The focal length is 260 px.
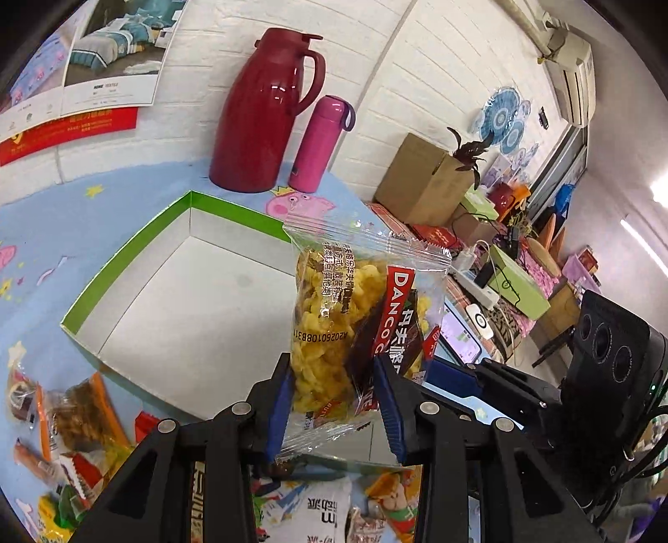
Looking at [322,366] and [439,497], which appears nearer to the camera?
[439,497]

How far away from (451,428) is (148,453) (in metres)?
0.092

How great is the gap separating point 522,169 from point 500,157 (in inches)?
17.54

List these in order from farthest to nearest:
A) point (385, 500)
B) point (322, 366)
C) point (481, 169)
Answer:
point (481, 169) → point (385, 500) → point (322, 366)

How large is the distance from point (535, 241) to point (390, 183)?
164.6 centimetres

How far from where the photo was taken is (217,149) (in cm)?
40.8

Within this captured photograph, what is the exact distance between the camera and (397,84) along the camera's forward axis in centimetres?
51.3

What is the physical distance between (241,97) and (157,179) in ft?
0.727

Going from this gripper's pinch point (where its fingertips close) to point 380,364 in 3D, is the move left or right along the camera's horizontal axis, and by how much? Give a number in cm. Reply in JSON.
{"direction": "right", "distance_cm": 2.0}

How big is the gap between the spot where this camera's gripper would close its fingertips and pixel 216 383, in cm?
14.9

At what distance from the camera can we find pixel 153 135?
34.9cm

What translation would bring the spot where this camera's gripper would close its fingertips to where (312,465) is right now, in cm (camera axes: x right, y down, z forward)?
(-1.8, 10.6, 4.5)

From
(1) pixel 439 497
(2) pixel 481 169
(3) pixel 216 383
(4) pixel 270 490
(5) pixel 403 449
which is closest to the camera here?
(1) pixel 439 497

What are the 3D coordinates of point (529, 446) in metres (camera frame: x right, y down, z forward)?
(0.059, 0.046, 0.050)

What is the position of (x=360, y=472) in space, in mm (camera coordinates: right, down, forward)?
(22, 152, 179)

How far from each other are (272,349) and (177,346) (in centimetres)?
10.2

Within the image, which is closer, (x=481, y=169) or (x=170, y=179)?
(x=170, y=179)

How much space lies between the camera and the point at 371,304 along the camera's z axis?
0.111 meters

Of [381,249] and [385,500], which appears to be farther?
[385,500]

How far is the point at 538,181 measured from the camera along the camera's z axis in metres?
1.521

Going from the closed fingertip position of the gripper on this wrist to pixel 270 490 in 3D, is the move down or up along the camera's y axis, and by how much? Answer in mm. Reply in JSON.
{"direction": "down", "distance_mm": 113}

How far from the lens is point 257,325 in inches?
10.84

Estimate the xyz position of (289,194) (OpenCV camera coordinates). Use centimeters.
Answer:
(-9.4, -20.3, 49.7)

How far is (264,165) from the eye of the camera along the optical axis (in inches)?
16.89

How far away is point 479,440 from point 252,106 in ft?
1.621

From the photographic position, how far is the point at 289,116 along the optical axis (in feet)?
1.238

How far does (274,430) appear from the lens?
73 mm
